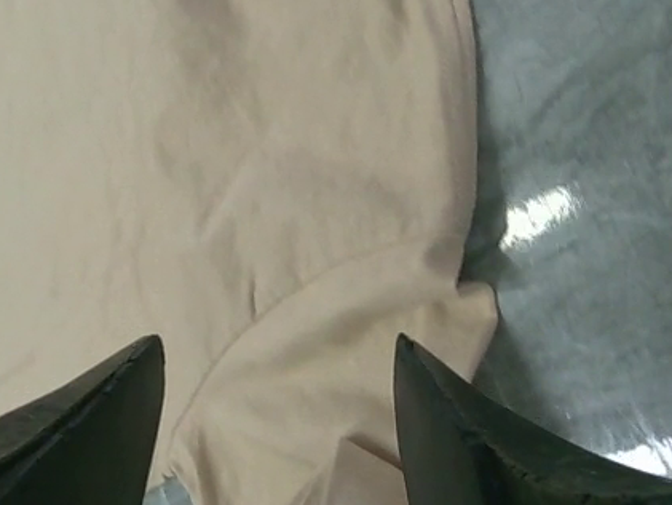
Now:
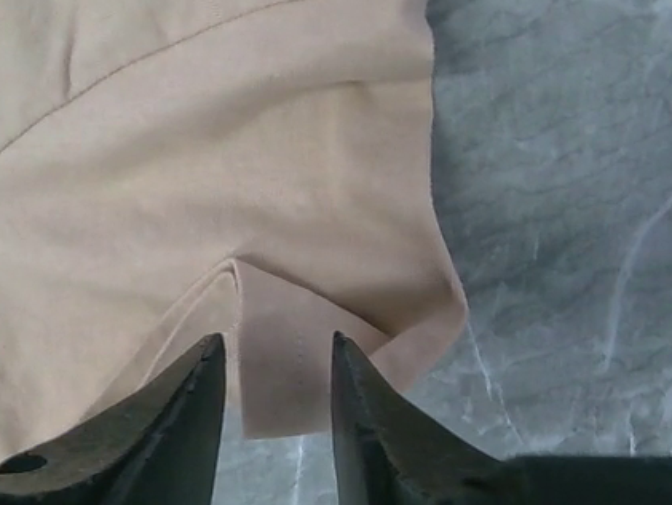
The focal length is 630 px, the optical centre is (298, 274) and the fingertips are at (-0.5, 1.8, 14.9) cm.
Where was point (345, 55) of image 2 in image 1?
[393, 290]
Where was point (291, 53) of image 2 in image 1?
[362, 290]
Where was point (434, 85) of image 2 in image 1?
[498, 298]
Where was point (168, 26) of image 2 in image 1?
[300, 273]
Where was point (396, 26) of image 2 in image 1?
[422, 269]
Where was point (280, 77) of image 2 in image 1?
[359, 306]
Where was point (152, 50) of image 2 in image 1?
[294, 288]
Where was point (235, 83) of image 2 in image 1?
[336, 310]
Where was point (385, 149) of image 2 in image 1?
[455, 353]
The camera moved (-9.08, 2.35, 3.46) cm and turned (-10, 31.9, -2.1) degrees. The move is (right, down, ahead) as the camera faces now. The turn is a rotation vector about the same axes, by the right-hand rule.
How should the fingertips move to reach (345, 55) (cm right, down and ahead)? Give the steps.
In image 1: (393, 290)
Lens distortion: small
Corrected for the turn = (393, 290) rotated by (10, -31.9, 2.1) degrees = (26, 170)
Shift in x = 26 - 345 = -319 px
Pixels from centre = 26 - 298 = -272 px
Depth = (focal length × move right - pixels from centre × move ahead) / shift = (630 × (-9.08) - (-272) × 3.46) / (-319) = (-5720.4 - (-941.12)) / (-319) = -4779.28 / (-319) = 15.0 cm
Right of the camera = (x - centre x) × depth / focal length = (345 - 298) × 15.0 / 630 = 1.1 cm
Down from the camera = (y - centre y) × depth / focal length = (55 - 274) × 15.0 / 630 = -5.2 cm
From the fingertips = (right, down, depth) - fingertips = (1.1, -5.2, 15.0) - (-0.5, 1.8, 14.9) = (1.6, -7.0, 0.1) cm
Between the fingers? no
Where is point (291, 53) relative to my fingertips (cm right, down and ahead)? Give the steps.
In image 1: (362, 290)
Lens distortion: small
Corrected for the turn = (362, 290) rotated by (10, -31.9, 2.1) degrees = (-12, 167)
Shift in x = -12 - 291 = -303 px
Pixels from centre = -12 - 298 = -310 px
Depth = (focal length × move right - pixels from centre × move ahead) / shift = (630 × (-9.08) - (-310) × 3.46) / (-303) = (-5720.4 - (-1072.6)) / (-303) = -4647.8 / (-303) = 15.3 cm
Right of the camera = (x - centre x) × depth / focal length = (291 - 298) × 15.3 / 630 = -0.2 cm
Down from the camera = (y - centre y) × depth / focal length = (53 - 274) × 15.3 / 630 = -5.4 cm
From the fingertips = (right, down, depth) - fingertips = (-0.2, -5.4, 15.3) - (-0.5, 1.8, 14.9) = (0.3, -7.2, 0.4) cm
Between the fingers? no
